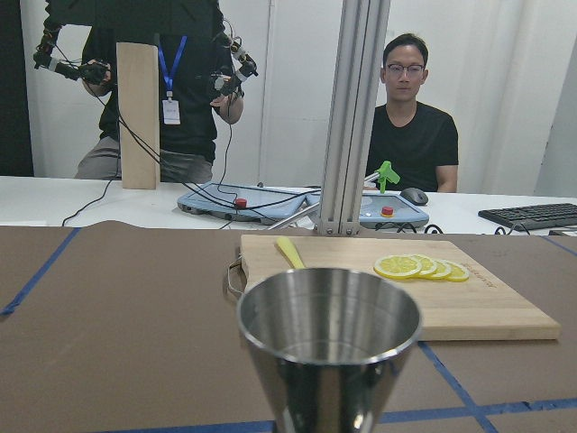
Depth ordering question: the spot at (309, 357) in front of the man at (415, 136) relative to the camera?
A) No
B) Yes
B
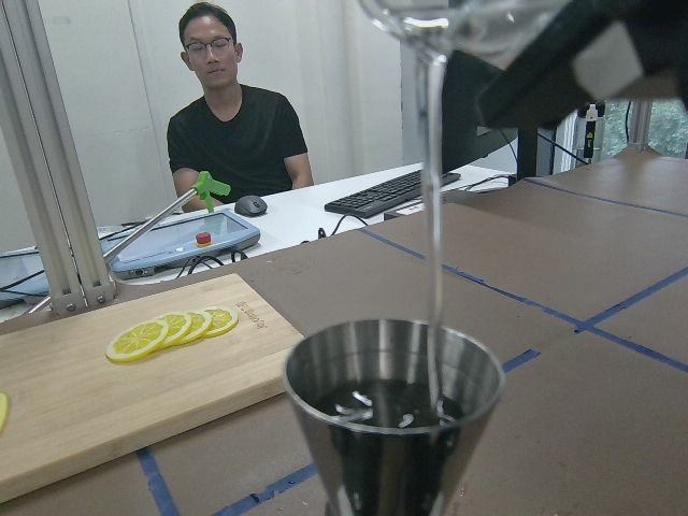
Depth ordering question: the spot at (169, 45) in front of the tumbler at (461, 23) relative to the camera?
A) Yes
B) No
B
